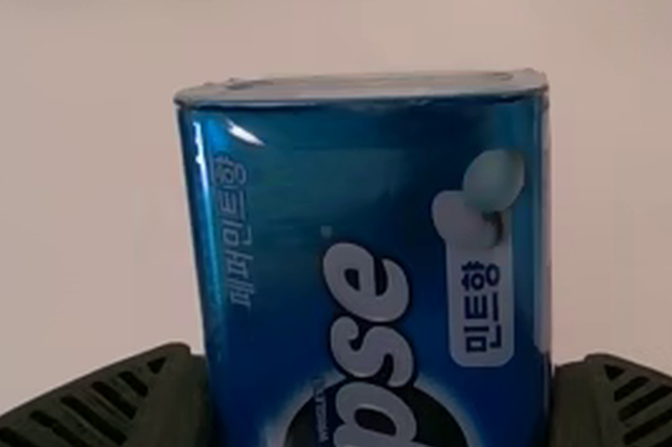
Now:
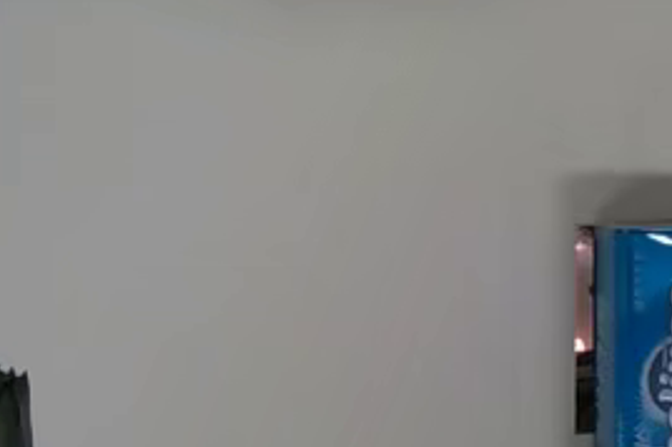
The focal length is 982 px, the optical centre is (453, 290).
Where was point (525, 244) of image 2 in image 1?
hidden
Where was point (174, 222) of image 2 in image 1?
hidden
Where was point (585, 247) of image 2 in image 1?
hidden
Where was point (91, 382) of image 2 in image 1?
out of view
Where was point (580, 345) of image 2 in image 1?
out of view
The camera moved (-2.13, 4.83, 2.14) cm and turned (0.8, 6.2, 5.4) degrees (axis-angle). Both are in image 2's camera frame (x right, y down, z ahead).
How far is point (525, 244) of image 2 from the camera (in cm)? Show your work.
Match in image 1: hidden, so can't triangulate
Estimated depth ≈ 27.5 cm
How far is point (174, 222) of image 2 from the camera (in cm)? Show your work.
Match in image 1: hidden, so can't triangulate
Estimated depth ≈ 25.1 cm
